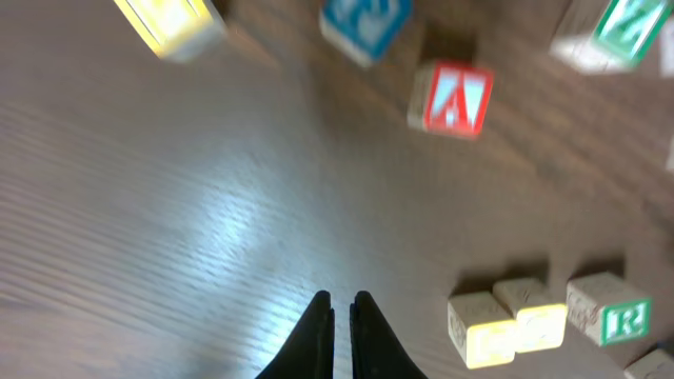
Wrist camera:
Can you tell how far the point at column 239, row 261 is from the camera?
Around 206 millimetres.
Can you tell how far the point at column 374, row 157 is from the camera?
Around 196 millimetres.
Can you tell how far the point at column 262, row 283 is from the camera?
Around 211 millimetres.
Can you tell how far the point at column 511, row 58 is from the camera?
Around 187 millimetres.
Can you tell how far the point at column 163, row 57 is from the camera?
Around 173 millimetres.
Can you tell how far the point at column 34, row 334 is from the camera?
Around 208 millimetres.
